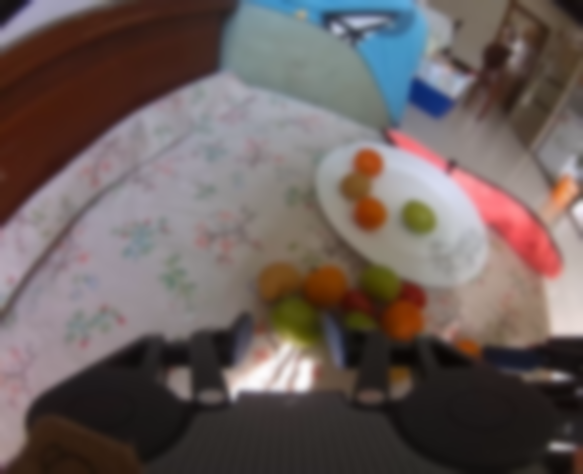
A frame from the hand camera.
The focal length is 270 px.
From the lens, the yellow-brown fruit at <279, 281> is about 17.8 centimetres away.
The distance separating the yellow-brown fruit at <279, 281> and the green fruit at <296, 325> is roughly 3.2 centimetres.
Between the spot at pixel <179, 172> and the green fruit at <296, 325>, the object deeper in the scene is the spot at pixel <179, 172>.
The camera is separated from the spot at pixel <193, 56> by 30.0 centimetres.
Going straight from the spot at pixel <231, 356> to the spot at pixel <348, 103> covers 41.2 centimetres.
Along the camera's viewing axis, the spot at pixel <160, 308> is 17.2 centimetres out.
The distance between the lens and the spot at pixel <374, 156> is 27.5 centimetres.
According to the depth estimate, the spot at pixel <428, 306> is 21.0 centimetres from the camera.
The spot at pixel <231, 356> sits 9.7 centimetres from the camera.
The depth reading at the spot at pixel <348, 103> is 38.1 centimetres.
